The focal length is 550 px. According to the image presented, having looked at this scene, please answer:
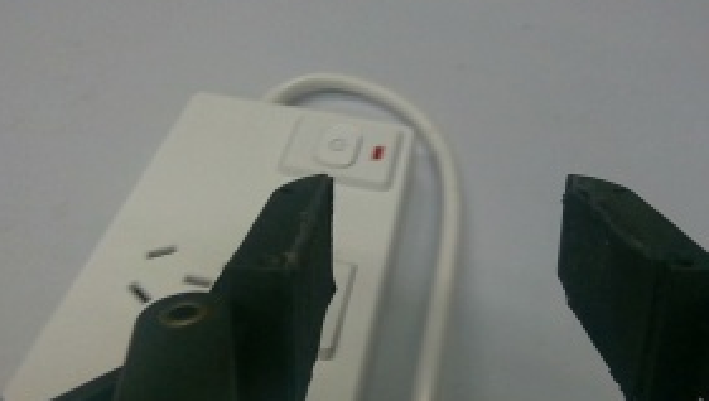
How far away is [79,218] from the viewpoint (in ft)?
0.668

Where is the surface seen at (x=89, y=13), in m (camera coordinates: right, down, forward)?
(-0.131, -0.093, 0.279)

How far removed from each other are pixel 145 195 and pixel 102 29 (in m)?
0.135

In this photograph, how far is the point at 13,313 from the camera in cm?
18.1

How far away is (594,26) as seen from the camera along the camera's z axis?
0.909ft

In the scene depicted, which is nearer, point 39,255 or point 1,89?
point 39,255

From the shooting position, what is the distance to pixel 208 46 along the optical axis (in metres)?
0.264

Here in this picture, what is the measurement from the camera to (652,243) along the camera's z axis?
7.3 centimetres

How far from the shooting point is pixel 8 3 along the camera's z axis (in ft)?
0.931

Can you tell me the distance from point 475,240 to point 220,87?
0.131 meters

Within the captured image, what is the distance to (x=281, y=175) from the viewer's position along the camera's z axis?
0.604 feet

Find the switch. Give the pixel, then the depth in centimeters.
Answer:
[344,152], 18.7 centimeters

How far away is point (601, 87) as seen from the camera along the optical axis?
24.8 centimetres

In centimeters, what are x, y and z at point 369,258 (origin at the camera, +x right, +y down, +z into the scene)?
(0.5, 1.7, 16.5)

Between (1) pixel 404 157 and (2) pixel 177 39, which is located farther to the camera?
(2) pixel 177 39

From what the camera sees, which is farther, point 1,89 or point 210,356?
point 1,89

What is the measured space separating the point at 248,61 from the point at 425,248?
0.126 metres

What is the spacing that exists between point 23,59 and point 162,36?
0.060m
